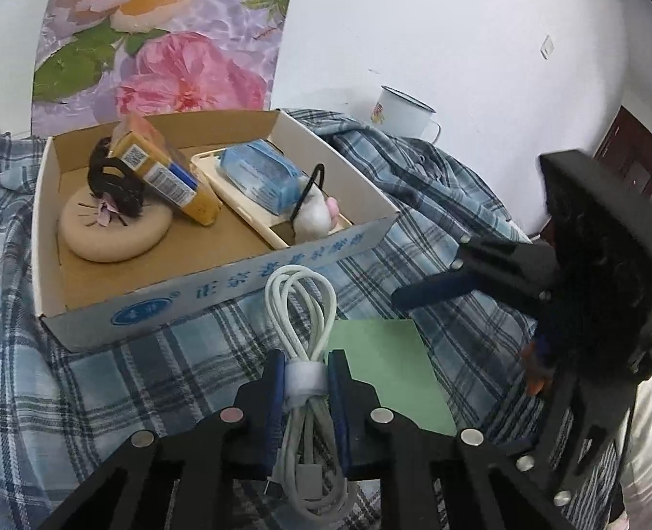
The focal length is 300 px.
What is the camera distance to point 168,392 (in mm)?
115

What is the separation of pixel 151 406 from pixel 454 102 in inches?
33.96

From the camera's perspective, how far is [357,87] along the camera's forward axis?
0.503 metres

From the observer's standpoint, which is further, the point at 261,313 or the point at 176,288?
the point at 261,313

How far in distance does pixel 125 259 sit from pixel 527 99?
1.309 m

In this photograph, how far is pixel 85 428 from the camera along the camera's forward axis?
0.083 meters

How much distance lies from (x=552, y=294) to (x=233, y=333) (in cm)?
18.6

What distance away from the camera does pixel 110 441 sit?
3.38 inches

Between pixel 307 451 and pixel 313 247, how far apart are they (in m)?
0.112

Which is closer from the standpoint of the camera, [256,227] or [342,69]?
[256,227]

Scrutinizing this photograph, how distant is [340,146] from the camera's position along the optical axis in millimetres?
324

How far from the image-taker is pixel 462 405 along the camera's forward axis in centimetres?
16.7

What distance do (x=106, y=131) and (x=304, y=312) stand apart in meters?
0.224

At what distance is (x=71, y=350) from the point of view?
0.323ft

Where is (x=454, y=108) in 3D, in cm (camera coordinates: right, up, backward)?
(35.7, 43.0, -67.6)

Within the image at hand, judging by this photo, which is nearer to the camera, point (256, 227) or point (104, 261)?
point (104, 261)

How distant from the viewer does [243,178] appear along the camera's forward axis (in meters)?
0.225

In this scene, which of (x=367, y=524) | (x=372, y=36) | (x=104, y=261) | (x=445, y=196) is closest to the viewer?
(x=367, y=524)

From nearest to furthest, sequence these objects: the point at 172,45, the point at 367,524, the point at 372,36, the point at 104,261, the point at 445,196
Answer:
the point at 367,524, the point at 104,261, the point at 172,45, the point at 445,196, the point at 372,36

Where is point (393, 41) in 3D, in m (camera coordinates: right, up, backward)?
(0.141, 0.442, -0.452)

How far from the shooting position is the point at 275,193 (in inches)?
8.48

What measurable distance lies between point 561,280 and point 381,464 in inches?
6.09

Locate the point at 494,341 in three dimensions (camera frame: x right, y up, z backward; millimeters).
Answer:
(145, -62, -217)
